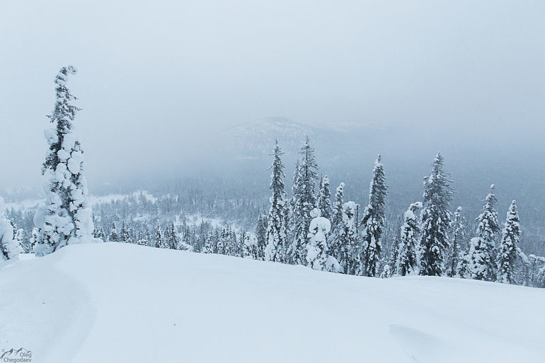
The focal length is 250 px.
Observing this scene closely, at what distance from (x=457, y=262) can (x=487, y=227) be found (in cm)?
1051

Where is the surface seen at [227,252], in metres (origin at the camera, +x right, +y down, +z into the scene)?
(-8.43, 13.18, 46.62)

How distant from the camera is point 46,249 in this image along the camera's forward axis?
14.2 meters

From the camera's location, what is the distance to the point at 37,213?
13984 mm

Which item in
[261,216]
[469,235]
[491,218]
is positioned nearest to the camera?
[491,218]

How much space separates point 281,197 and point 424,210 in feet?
41.9

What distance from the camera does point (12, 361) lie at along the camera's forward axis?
131 inches

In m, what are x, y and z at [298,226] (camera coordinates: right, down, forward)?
(2.48, 4.25, 23.70)

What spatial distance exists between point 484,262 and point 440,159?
1055 cm

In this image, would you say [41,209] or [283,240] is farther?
[283,240]

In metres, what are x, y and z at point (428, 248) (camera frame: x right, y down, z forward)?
(13.67, 5.92, 22.00)

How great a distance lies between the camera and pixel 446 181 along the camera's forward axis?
2141 centimetres

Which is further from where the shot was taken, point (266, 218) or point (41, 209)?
point (266, 218)

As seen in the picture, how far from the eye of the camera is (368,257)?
23.1 metres

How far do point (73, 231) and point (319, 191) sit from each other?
19549 millimetres

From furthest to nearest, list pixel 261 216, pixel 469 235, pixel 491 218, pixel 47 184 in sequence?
pixel 469 235 → pixel 261 216 → pixel 491 218 → pixel 47 184

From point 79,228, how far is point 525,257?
35932mm

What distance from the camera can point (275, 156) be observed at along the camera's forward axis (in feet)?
75.3

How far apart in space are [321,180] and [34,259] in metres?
21.6

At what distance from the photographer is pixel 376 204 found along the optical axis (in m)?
22.9

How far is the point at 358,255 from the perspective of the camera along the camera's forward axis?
2525 cm

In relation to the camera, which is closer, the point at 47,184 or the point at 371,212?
the point at 47,184

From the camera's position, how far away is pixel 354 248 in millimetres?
24484
